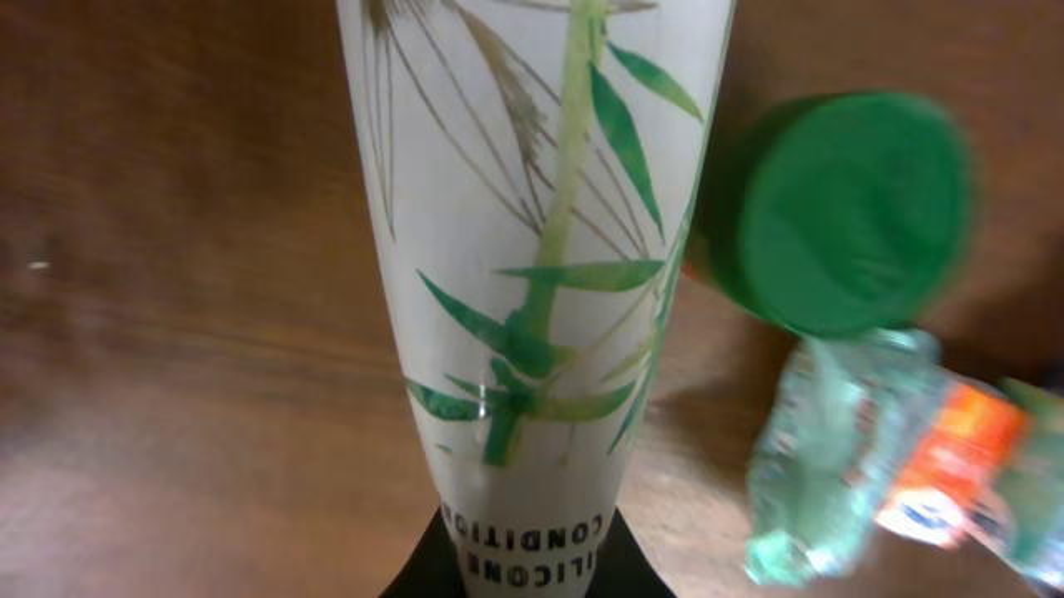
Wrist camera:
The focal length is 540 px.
Prompt: If a waterline drawn on the image rose steadily from its bottom edge, which of the lid or the blue-green packet seen at 858,399 would it reach first?
Response: The blue-green packet

Prompt: To shove the lid toward the middle of the image, which side of it do you press on, left or right?
Response: Right

Prompt: If a photographer sorted just the lid and the blue-green packet seen at 858,399 into near and far layers, would the blue-green packet seen at 858,399 go in the foreground or the background?
Response: The background

